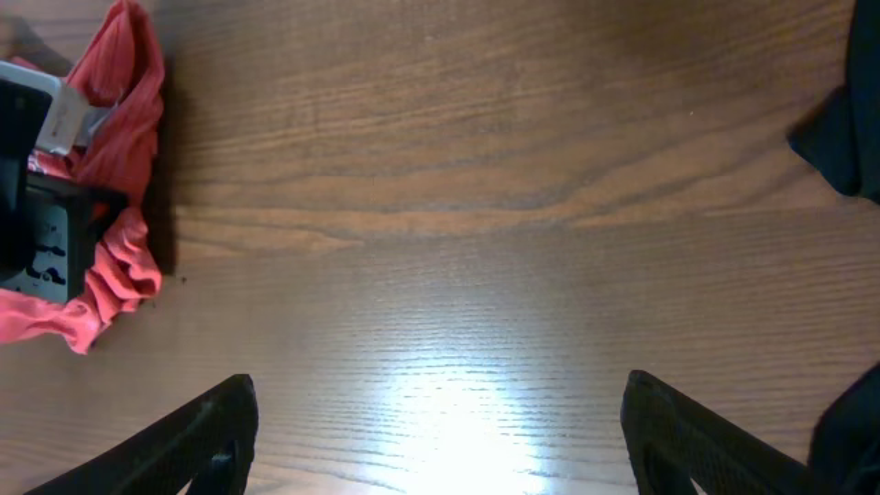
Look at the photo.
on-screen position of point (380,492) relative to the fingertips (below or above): below
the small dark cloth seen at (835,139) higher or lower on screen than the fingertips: higher
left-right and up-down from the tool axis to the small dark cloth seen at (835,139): 212mm to the right and 25mm up
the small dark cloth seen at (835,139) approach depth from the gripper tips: 167mm
